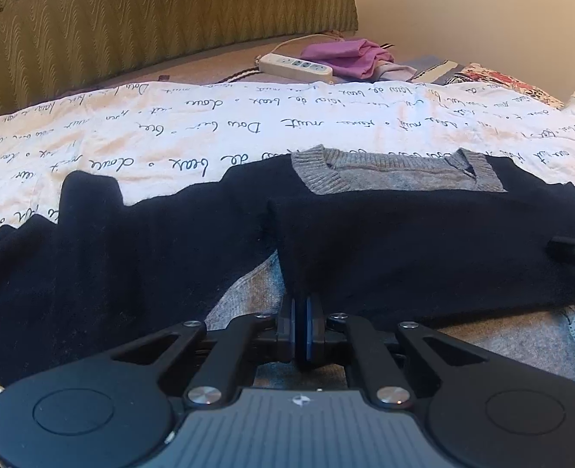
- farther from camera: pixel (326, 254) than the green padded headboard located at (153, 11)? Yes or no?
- No.
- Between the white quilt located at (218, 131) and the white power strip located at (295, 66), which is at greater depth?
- The white power strip lies farther out.
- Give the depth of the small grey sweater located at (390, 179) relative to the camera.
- Approximately 250 mm.
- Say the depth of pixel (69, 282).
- Around 126 mm.
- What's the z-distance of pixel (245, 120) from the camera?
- It's roughly 327 mm from the lens.
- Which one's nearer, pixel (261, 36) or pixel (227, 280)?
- Pixel (227, 280) is the nearer one.
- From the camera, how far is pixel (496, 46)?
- Roughly 1284 mm.
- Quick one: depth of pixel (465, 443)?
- That's 42 mm.
